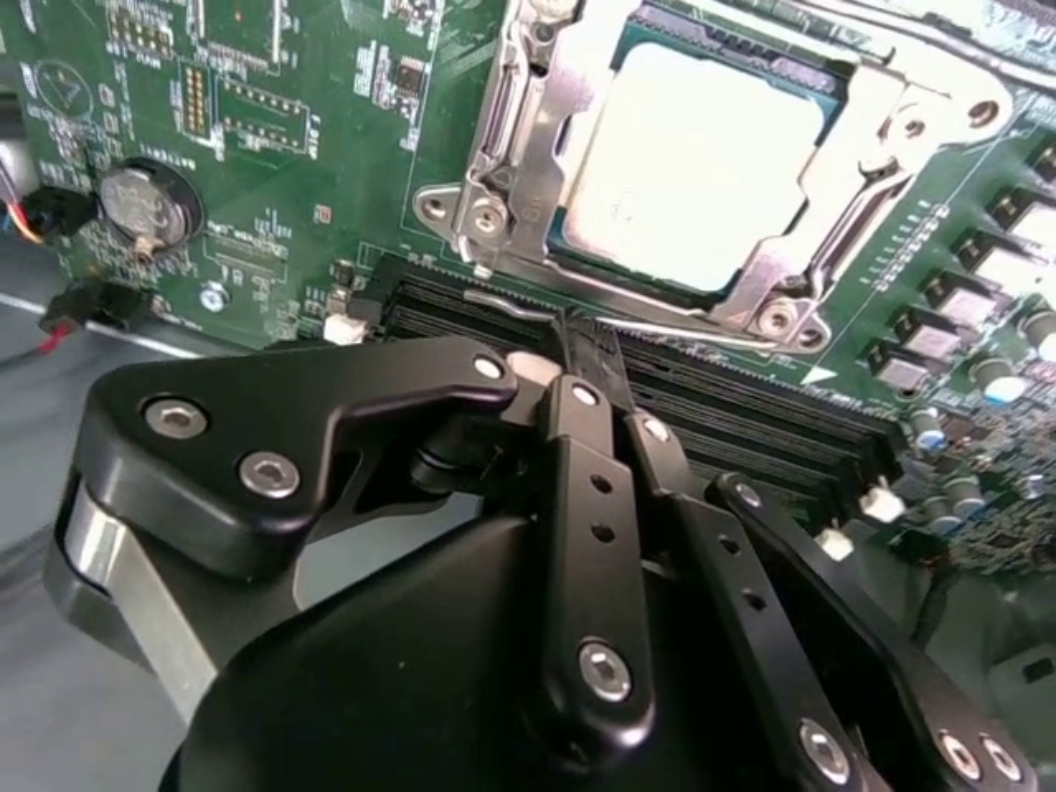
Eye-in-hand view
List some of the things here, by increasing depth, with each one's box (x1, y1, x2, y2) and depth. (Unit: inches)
metal CPU socket bracket: [414, 0, 1013, 353], 4.7 in
green motherboard: [0, 0, 1056, 573], 5.6 in
cylindrical capacitor: [1020, 310, 1056, 361], 5.6 in
cylindrical capacitor: [970, 356, 1028, 406], 5.9 in
black cable connector: [21, 186, 97, 241], 6.0 in
cylindrical capacitor: [909, 408, 947, 450], 6.4 in
black cable connector: [40, 279, 150, 333], 6.8 in
cylindrical capacitor: [944, 477, 985, 520], 7.0 in
cylindrical capacitor: [922, 497, 960, 535], 7.3 in

